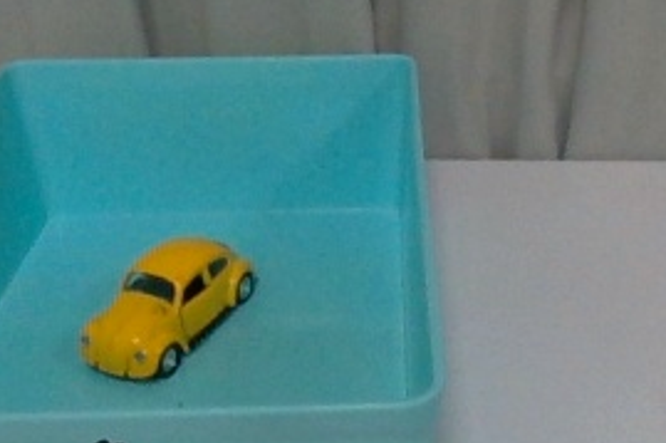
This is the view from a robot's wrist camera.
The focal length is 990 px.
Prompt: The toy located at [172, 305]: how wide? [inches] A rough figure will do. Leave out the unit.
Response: 2

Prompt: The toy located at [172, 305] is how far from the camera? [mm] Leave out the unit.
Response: 475

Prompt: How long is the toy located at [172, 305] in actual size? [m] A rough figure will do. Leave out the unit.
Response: 0.09

